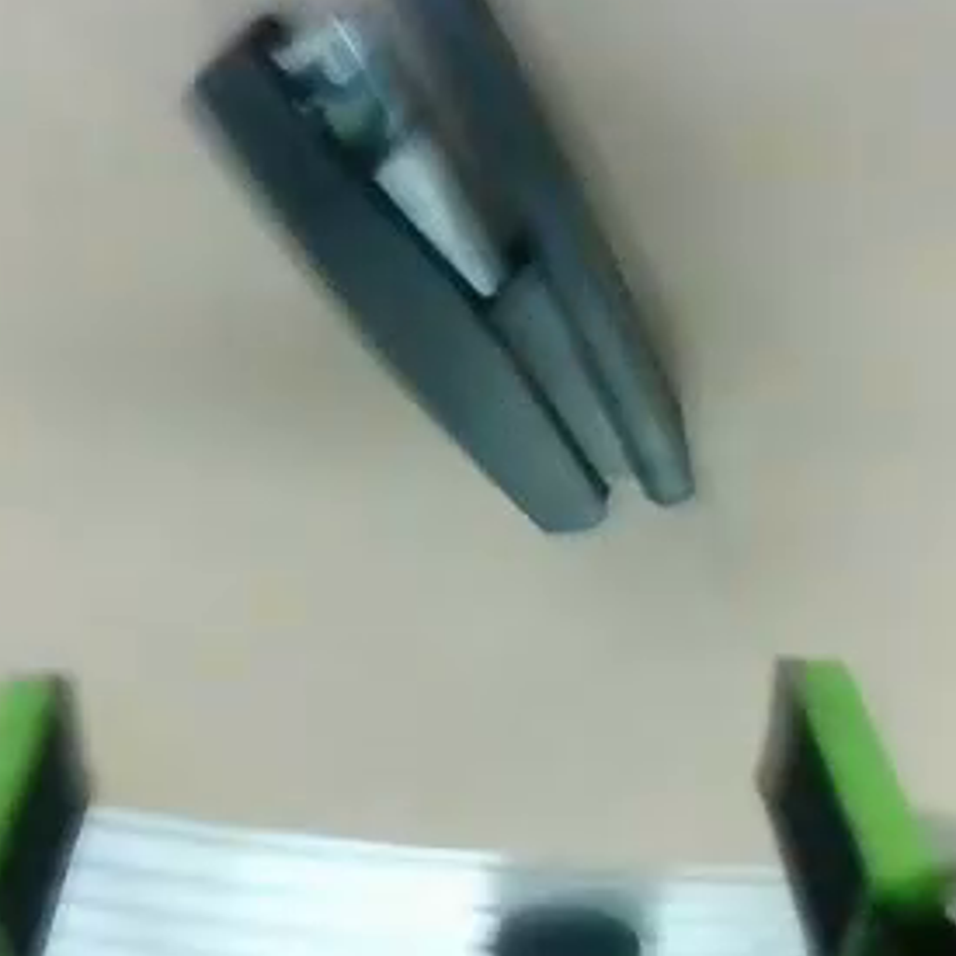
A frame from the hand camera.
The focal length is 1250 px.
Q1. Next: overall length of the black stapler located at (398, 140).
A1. ~10.8 centimeters

